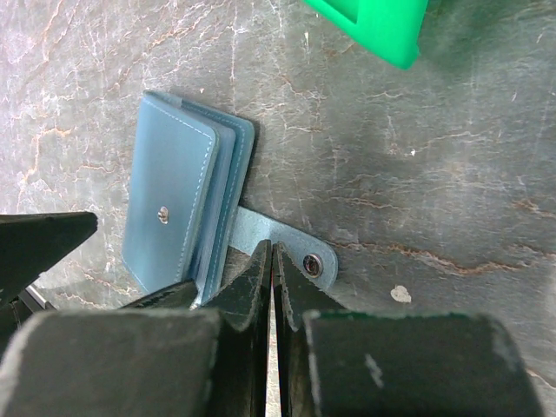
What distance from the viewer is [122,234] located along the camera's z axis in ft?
0.80

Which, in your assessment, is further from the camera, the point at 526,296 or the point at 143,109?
the point at 143,109

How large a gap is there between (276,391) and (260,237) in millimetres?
74

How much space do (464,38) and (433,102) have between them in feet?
0.07

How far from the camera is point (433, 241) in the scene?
114mm

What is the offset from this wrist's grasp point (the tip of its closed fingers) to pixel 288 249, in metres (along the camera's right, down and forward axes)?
(0.008, 0.000, 0.001)

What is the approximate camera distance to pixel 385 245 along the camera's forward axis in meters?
0.12

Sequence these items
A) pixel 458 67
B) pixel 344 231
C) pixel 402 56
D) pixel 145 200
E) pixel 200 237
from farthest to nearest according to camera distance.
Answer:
pixel 145 200 → pixel 200 237 → pixel 344 231 → pixel 458 67 → pixel 402 56

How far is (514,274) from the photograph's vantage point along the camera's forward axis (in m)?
0.10

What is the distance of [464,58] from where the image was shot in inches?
4.05

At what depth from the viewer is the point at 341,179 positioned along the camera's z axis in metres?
0.13

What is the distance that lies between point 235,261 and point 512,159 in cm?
12.3

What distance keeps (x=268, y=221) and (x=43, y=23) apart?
294mm

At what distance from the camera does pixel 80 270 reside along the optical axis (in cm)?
29.7

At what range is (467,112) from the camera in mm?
104

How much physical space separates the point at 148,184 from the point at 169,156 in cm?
2.5

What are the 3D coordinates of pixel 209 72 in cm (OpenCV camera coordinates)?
(-3.4, -7.0, 17.2)

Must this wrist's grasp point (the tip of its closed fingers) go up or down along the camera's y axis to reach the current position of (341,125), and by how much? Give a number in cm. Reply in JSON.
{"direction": "up", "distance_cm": 5.0}

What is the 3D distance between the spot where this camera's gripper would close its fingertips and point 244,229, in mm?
22

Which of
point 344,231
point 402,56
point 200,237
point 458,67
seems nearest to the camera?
point 402,56

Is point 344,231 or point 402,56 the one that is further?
point 344,231

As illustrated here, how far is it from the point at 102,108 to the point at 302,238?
189 mm

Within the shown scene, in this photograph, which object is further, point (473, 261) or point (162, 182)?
point (162, 182)

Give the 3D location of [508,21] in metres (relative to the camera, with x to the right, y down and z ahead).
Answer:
(0.066, -0.053, 0.096)

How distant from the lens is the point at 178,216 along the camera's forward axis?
6.46 inches

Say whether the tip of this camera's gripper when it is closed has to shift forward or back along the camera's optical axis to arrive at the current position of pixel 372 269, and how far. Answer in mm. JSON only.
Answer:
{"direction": "back", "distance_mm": 21}

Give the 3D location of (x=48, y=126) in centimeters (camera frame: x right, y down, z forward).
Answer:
(-21.1, -7.7, 31.1)
